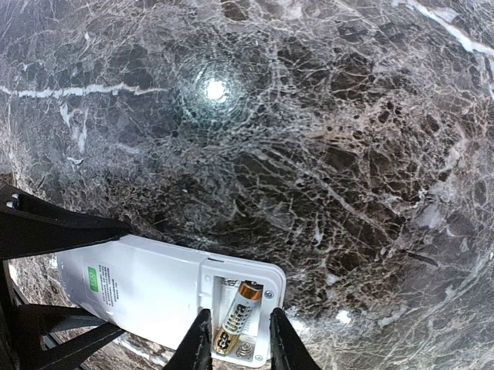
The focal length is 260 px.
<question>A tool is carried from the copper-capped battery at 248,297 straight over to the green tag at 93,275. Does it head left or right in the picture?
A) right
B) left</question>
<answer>B</answer>
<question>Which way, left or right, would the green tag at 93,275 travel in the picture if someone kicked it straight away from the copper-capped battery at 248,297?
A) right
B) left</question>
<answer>B</answer>
